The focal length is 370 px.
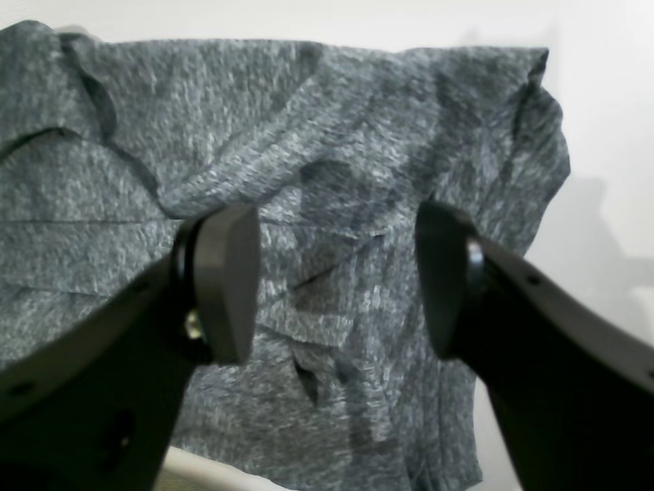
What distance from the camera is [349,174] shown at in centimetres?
16.1

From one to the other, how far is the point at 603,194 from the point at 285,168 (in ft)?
0.455

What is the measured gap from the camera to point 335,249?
169 mm

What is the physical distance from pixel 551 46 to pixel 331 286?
0.455 ft

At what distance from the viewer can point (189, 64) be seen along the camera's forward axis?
170 millimetres

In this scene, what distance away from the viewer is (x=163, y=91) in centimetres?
17.5

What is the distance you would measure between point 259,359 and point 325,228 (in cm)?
7.1

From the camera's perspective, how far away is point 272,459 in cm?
18.4

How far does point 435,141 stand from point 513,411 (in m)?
0.113

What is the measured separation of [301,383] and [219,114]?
130mm

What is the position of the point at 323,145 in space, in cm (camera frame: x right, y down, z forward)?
(-0.1, -4.2, 15.8)

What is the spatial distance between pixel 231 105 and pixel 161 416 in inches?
5.30

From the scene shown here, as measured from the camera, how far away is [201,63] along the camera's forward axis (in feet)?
0.552

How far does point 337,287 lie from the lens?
169 millimetres

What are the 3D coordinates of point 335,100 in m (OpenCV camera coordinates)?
(0.004, -0.059, 0.153)

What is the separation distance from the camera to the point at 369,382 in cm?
16.8

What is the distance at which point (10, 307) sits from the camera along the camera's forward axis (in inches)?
7.90

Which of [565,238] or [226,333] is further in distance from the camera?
[565,238]

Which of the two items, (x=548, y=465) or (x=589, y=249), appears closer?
(x=548, y=465)

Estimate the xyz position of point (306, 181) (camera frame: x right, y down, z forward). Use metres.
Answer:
(-0.009, -0.029, 0.166)
